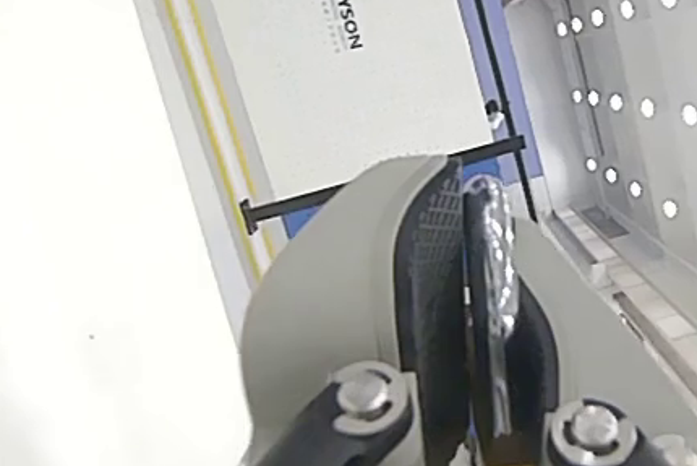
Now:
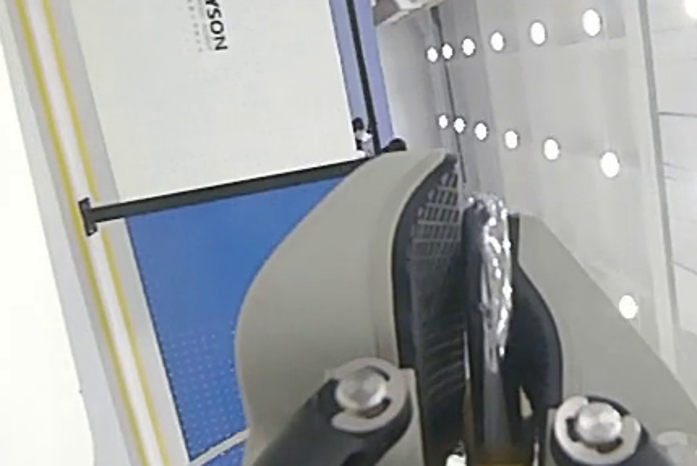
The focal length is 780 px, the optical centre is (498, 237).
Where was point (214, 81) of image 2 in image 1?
[353, 79]
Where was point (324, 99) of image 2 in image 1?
[458, 86]
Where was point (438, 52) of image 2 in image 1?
[567, 27]
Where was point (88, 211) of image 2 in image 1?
[248, 212]
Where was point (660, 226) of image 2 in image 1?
out of view
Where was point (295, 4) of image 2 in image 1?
out of view
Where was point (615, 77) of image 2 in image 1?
out of view
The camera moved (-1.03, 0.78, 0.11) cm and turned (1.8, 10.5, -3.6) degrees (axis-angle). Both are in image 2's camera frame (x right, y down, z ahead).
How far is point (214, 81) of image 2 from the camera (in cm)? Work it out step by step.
In image 1: (353, 79)
Lens distortion: small
Without the rotation = (353, 79) rotated by (-1.8, -10.5, 3.6) degrees = (210, 83)
Shift in x = 210 - 214 = -4 px, too small to triangulate
Depth ≈ 289.7 cm
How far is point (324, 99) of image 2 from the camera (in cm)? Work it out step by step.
In image 1: (458, 86)
Lens distortion: small
Without the rotation = (458, 86) rotated by (-1.8, -10.5, 3.6) degrees = (322, 101)
Shift in x = 322 - 324 = -2 px, too small to triangulate
Depth ≈ 301.7 cm
